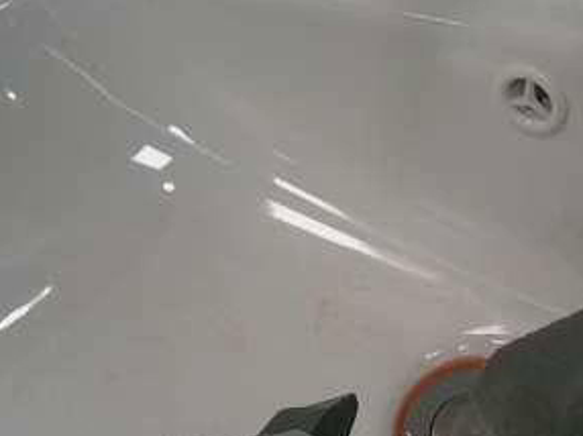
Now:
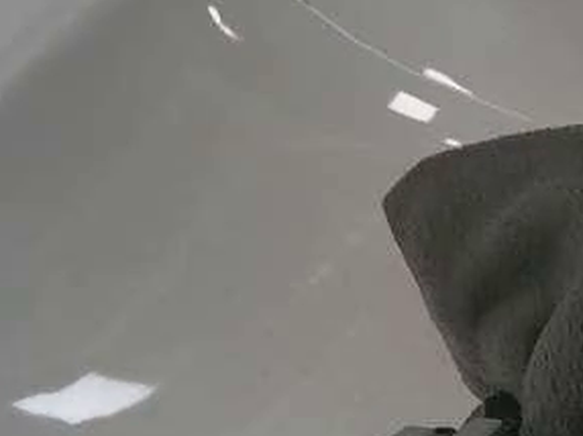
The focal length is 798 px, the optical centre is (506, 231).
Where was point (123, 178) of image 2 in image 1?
out of view
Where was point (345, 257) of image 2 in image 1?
[101, 276]
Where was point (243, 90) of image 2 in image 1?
[22, 138]
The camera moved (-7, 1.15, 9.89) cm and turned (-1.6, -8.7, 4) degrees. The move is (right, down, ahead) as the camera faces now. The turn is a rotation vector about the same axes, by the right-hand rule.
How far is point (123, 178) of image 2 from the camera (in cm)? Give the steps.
In image 1: out of view, so can't triangulate
Estimated depth ≈ 27.3 cm
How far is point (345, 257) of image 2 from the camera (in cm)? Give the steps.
In image 1: (101, 276)
Lens distortion: small
Without the rotation = (101, 276) rotated by (1.6, 8.7, -4) degrees = (247, 274)
Disparity in x = 247 − 345 = -98 px
Pixels from centre = 247 − 506 = -259 px
Depth = (focal length × move right − pixels from centre × move ahead) / disparity = (798 × (-7) − (-259) × 9.89) / (-98) = (-5586 − (-2561.51)) / (-98) = -3024.49 / (-98) = 30.9 cm
